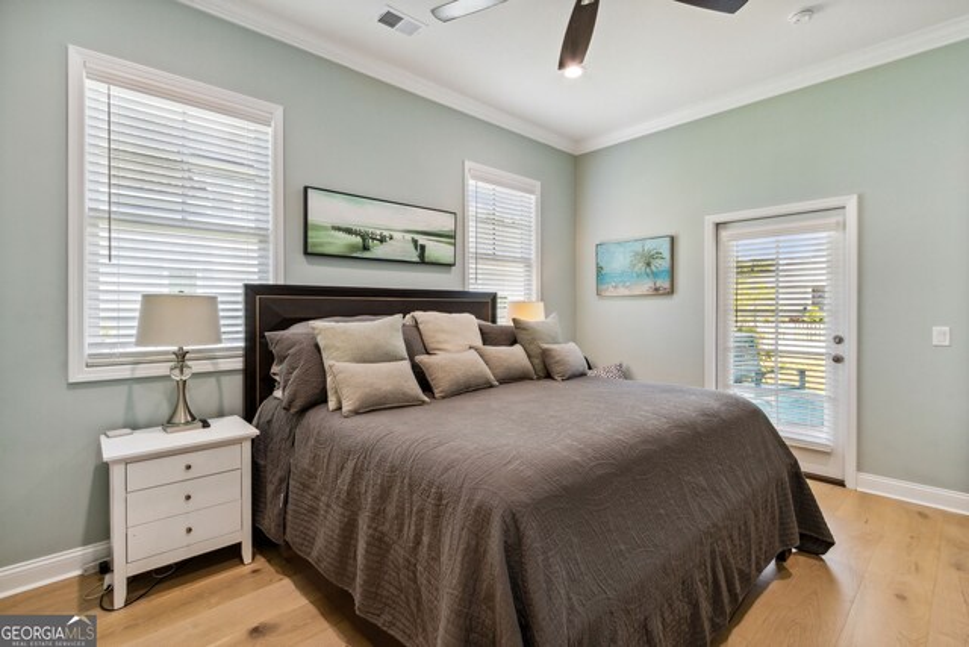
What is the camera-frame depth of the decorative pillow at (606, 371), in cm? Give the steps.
Edges: (588, 370), (625, 370)
True size across the view ≈ 33.9 cm
Size in the image = 625 − 588 = 37 px
Focal length ≈ 470 px
Depth = focal length × true size / size in the image = 470 × 33.9 / 37 = 430.6 cm
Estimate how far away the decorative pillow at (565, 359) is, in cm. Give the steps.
Edges: (543, 361), (587, 361)
True size across the view ≈ 28.8 cm
Size in the image = 587 − 543 = 44 px
Depth = focal length × true size / size in the image = 470 × 28.8 / 44 = 307.6 cm
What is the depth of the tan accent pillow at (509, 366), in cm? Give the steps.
Edges: (476, 347), (536, 378)
True size across the view ≈ 41.5 cm
Size in the image = √((536 − 476)² + (378 − 347)²) = 68 px
Depth = focal length × true size / size in the image = 470 × 41.5 / 68 = 286.8 cm
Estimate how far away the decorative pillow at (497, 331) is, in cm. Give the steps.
Edges: (480, 332), (515, 333)
True size across the view ≈ 23.9 cm
Size in the image = √((515 − 480)² + (333 − 332)²) = 35 px
Depth = focal length × true size / size in the image = 470 × 23.9 / 35 = 320.9 cm
